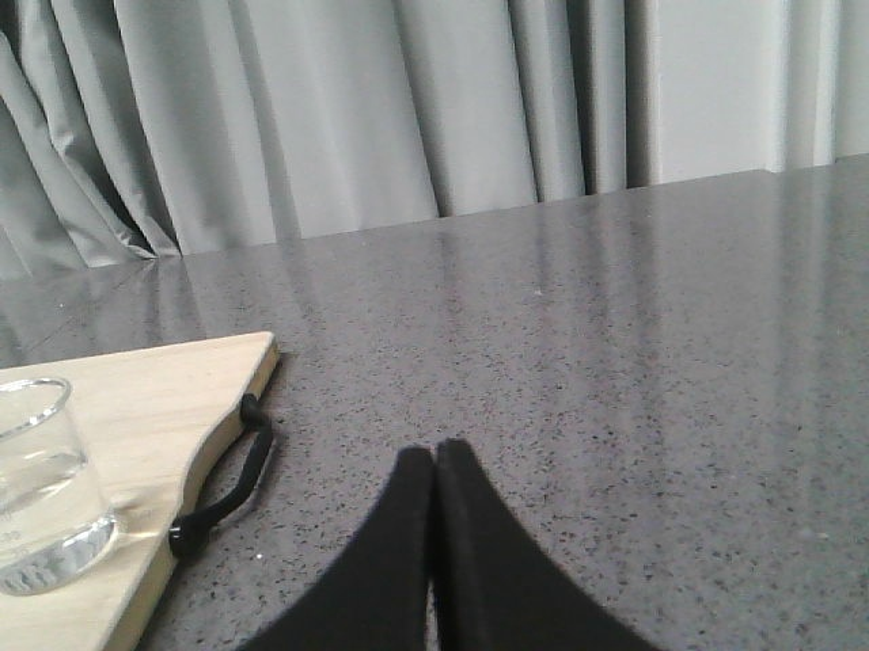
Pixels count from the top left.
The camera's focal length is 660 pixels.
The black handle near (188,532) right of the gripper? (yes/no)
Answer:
no
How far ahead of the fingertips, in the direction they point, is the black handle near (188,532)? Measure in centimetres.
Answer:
12 centimetres
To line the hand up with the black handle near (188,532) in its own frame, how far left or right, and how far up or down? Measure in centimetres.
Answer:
10 centimetres to the left / 10 centimetres down
